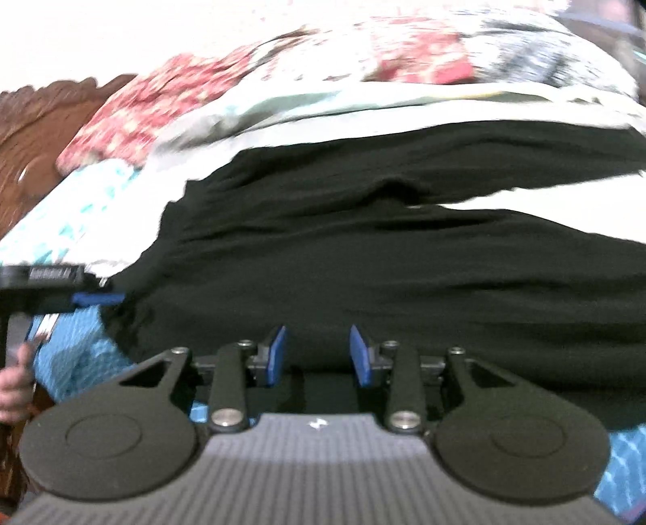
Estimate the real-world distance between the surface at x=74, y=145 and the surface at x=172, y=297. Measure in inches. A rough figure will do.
~39 inches.

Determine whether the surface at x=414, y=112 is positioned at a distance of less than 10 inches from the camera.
No.

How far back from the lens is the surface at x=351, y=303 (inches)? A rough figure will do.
~8 inches.

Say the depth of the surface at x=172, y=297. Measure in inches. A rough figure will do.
~11 inches.

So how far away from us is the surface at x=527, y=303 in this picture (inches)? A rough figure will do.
~6 inches.

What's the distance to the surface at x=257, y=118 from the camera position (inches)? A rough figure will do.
~27 inches.

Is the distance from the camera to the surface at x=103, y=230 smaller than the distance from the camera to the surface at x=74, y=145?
Yes.

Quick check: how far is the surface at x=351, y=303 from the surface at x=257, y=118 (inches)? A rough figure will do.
~25 inches.

